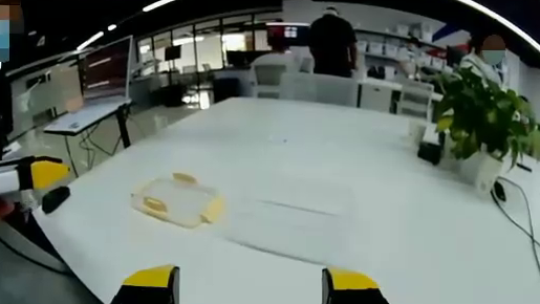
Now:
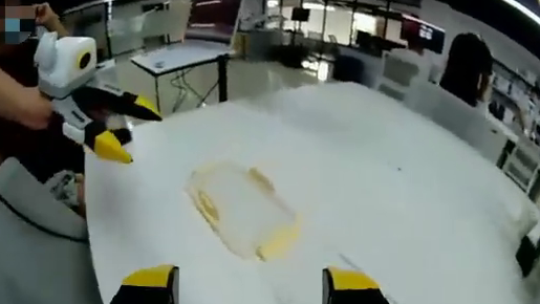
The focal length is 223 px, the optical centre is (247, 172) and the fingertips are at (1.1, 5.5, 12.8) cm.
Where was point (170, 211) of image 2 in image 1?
[127, 223]
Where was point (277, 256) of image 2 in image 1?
[219, 218]
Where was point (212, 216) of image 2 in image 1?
[161, 211]
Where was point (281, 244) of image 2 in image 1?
[218, 210]
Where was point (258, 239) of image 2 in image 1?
[200, 212]
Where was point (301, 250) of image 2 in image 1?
[233, 208]
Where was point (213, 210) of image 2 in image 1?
[160, 205]
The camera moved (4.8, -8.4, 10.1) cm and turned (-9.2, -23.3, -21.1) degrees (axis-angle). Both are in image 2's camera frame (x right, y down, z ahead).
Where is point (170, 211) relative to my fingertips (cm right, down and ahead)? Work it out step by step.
Same point in image 1: (127, 223)
Lens distortion: too large to triangulate
Estimated depth ~ 32.0 cm
Right of the camera ~ -11.7 cm
Down from the camera ~ 5.9 cm
From the fingertips = (right, down, depth) - fingertips = (-11.7, 5.9, 32.0) - (1.1, 5.5, 12.8) = (-12.8, 0.4, 19.2) cm
Between the fingers? no
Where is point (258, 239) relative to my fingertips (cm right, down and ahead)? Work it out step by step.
Same point in image 1: (200, 212)
Lens distortion: small
With the camera's turn undone = (200, 212) rotated by (9.2, 23.3, 21.1) degrees = (286, 173)
Shift in y = 173 - 239 = -66 px
Pixels from centre = 173 - 172 = 1 px
Depth = (focal length * move down - pixels from centre * move ahead) / shift = (223 * (-8.4) - 1 * 10.1) / (-66) = (-1873.2 - 10.1) / (-66) = -1883.3 / (-66) = 28.5 cm
Right of the camera ~ 1.5 cm
Down from the camera ~ 8.9 cm
From the fingertips = (right, down, depth) - fingertips = (1.5, 8.9, 28.5) - (1.1, 5.5, 12.8) = (0.4, 3.4, 15.7) cm
Between the fingers? no
